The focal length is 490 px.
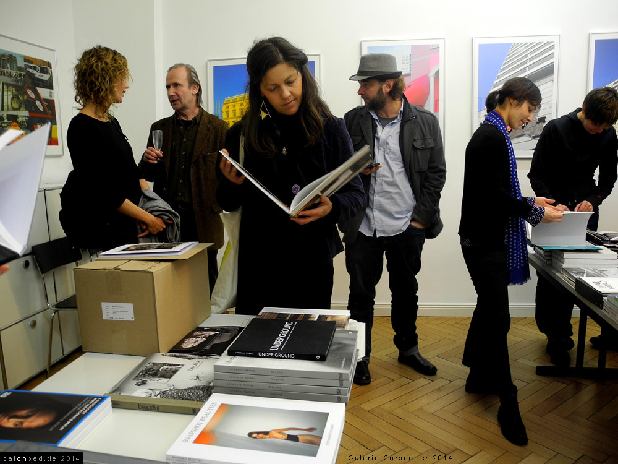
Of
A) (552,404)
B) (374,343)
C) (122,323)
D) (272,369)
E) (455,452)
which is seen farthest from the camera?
(374,343)

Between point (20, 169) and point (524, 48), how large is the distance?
3721 millimetres

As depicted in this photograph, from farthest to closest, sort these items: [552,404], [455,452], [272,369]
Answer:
[552,404] → [455,452] → [272,369]

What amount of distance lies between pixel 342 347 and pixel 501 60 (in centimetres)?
326

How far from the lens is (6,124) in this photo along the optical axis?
10.6ft

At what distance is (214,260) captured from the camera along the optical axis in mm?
2975

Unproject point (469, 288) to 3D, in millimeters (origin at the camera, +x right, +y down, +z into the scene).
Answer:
(1336, 471, 4070)

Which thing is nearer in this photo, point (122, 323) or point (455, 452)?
point (122, 323)

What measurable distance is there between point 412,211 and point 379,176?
0.29 meters

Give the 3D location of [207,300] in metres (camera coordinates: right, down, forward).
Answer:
(-0.36, 0.24, 1.74)

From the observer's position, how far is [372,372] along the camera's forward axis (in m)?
3.12

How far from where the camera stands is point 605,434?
7.87ft

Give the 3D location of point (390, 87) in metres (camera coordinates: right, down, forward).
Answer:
(0.47, -0.83, 2.80)

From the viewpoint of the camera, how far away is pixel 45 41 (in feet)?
11.8

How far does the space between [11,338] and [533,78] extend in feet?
13.1

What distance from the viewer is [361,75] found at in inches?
109

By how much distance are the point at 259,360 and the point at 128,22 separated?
351 cm

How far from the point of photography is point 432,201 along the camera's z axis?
9.40 feet

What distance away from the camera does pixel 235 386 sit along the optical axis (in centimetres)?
117

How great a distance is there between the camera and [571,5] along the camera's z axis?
3.65 meters

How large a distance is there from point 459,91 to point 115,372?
3334mm

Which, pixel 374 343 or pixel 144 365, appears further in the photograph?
pixel 374 343

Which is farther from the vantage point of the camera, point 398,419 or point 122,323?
point 398,419
